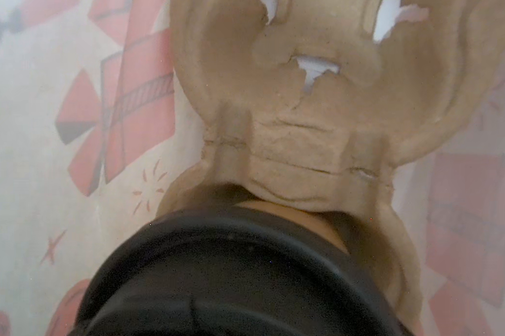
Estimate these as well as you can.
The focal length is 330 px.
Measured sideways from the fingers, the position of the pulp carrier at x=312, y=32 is 27 mm right.
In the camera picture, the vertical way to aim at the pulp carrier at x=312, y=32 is up.
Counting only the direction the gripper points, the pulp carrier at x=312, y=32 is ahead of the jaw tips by 65 mm.
